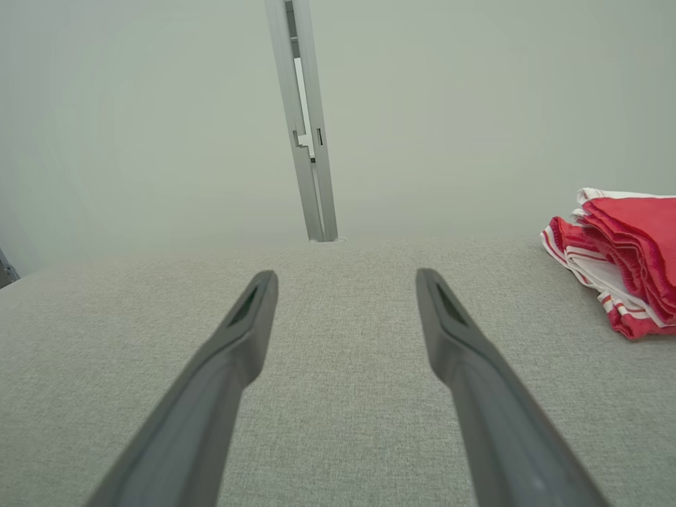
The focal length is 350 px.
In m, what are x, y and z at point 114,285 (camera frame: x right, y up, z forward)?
(-0.309, -0.045, 0.475)

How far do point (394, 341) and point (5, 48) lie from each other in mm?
1093

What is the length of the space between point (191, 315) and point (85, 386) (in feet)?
0.369

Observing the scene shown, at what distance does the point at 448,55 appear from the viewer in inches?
25.91

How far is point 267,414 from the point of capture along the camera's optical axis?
256 millimetres

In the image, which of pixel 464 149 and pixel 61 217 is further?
pixel 61 217

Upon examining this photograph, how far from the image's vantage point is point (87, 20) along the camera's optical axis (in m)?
0.710

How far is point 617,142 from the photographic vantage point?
2.238 ft

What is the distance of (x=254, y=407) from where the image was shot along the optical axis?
263 mm

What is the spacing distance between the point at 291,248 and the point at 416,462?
35.5 centimetres

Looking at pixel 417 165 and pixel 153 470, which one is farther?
pixel 417 165

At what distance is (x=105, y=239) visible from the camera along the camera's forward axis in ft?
3.192

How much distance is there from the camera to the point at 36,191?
3.048 feet

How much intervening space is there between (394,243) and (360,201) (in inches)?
13.42

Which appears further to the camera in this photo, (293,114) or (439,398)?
(293,114)

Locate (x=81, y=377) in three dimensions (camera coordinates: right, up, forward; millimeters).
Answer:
(-239, -115, 315)

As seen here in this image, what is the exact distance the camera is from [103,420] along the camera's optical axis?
0.886 ft

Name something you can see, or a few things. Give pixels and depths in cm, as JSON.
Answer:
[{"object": "garment", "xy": [672, 265], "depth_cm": 26.6}]
